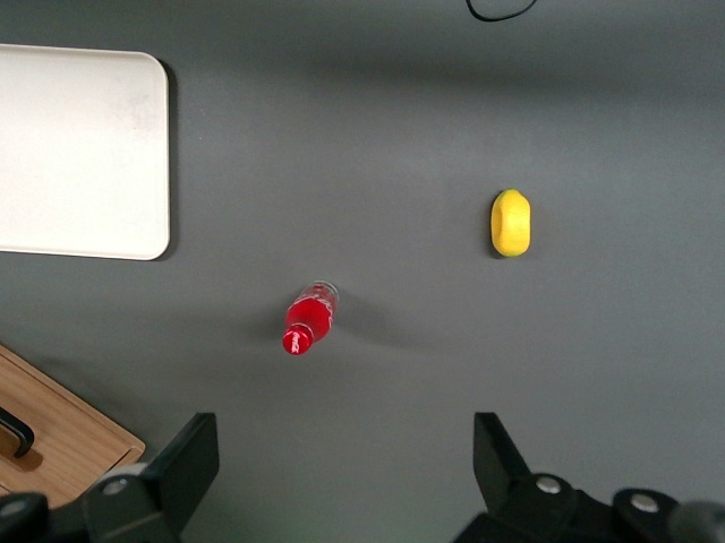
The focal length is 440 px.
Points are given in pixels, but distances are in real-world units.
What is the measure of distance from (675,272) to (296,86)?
573 millimetres

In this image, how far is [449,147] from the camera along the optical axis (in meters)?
0.576

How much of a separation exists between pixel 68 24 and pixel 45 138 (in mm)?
150

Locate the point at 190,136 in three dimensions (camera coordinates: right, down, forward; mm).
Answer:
(-236, -181, 579)

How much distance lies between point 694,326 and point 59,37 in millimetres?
943

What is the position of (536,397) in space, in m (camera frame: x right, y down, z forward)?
(0.245, 0.183, 0.631)

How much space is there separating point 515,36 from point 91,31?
0.547m

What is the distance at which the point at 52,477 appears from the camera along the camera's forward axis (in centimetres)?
51.8

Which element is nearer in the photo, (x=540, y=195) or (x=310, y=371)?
(x=540, y=195)

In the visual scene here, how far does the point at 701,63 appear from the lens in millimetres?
554

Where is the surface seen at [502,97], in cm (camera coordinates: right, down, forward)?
(17.5, -22.7, 56.5)

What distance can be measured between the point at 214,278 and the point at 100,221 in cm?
17.6

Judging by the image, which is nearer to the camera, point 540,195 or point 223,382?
point 540,195

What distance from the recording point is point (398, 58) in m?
0.559

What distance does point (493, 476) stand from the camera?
11.5 cm

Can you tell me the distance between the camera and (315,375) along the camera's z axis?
0.631 m

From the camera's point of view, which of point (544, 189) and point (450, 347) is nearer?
point (544, 189)

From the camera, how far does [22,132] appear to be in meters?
0.582

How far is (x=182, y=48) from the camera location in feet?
1.839

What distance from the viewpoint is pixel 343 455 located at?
0.652 metres

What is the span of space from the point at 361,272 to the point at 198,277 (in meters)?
0.229
